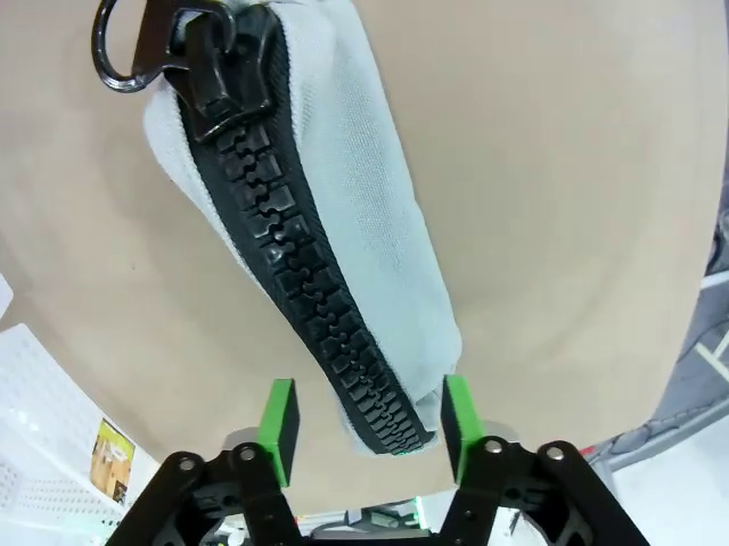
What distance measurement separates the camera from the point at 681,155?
192 millimetres

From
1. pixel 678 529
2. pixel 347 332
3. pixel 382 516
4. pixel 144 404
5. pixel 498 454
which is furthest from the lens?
pixel 678 529

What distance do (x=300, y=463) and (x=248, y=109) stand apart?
0.32 m

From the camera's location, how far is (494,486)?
85 millimetres

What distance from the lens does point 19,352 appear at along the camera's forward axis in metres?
0.21

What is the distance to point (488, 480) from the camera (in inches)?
3.45

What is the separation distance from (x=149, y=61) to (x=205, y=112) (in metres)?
0.03

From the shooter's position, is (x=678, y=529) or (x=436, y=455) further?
(x=678, y=529)

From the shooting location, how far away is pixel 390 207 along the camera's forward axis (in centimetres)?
19.7

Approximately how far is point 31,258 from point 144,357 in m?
0.10

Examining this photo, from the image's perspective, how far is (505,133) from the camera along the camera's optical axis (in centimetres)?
18.4

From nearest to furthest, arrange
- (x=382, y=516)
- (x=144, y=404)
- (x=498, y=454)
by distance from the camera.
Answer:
(x=498, y=454)
(x=144, y=404)
(x=382, y=516)

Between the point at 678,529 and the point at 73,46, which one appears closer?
the point at 73,46

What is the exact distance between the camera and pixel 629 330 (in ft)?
0.90

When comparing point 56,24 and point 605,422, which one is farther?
point 605,422

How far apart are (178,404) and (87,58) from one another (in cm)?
24.0

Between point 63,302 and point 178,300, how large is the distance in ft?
0.29

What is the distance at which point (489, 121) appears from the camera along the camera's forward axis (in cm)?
18.0

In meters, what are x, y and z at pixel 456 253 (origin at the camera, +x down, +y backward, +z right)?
(-0.014, -0.222, 0.049)

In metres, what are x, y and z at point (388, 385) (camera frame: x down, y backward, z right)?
(0.038, -0.146, 0.008)

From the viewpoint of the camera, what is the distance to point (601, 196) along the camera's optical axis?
20.7cm

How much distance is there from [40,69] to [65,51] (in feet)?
0.06

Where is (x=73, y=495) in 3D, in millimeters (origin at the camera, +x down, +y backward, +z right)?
(234, -321, -315)
